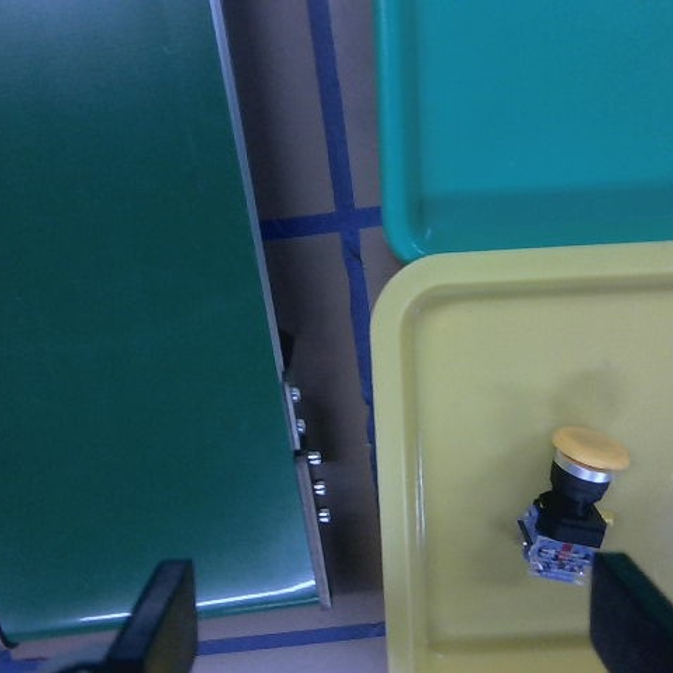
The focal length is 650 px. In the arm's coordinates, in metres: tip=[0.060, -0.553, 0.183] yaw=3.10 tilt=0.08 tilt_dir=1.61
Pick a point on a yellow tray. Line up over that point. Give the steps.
Yellow tray: pixel (651, 344)
Where the gripper would land: (361, 378)
Error right in the picture ≈ 0.150 m
Error up in the picture ≈ 0.016 m
Picture right, in the arm's axes = (cos(yaw), sin(yaw)) = (cos(3.10), sin(3.10)) = (-0.999, 0.042)
Picture up, in the arm's axes = (-sin(yaw), cos(yaw)) = (-0.042, -0.999)
Move = error right * picture right + error up * picture up = 0.150 * (-0.999, 0.042) + 0.016 * (-0.042, -0.999) = (-0.151, -0.010) m
New position = tip + move = (0.060, -0.553) + (-0.151, -0.010) = (-0.091, -0.563) m
Length of the move = sqrt((-0.151)^2 + (-0.010)^2) = 0.151 m
Lined up already (within 0.02 m)? 0.151 >= 0.02, so no
